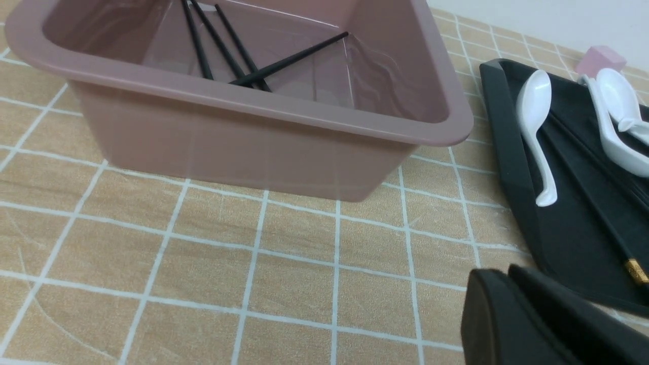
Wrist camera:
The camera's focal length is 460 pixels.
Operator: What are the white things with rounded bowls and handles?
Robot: Spoons
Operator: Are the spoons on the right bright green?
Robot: No, the spoons on the right are white.
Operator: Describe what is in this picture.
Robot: A dusky pink bin with thin black sticks in it sits on a tan surface with a grid of pale lines, next to a black tray holding white spoons and a dark stick, with part of a dark gripper at the bottom edge.
Operator: how far away is the bin @ (253, 107) from the camera in this shot
Reply in plain English.
Robot: I'd say 203 mm.
